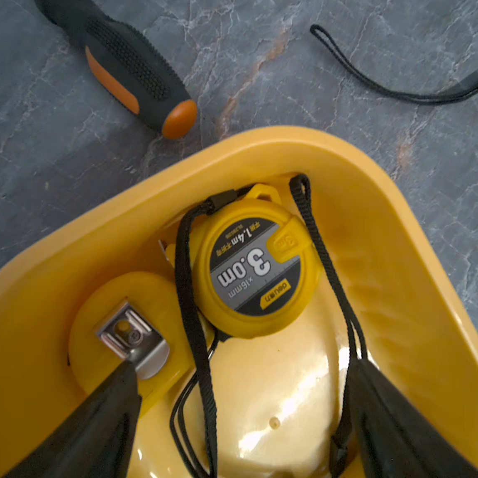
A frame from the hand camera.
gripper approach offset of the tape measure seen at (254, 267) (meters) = 0.039
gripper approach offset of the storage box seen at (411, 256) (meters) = 0.024
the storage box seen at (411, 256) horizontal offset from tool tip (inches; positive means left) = -2.5
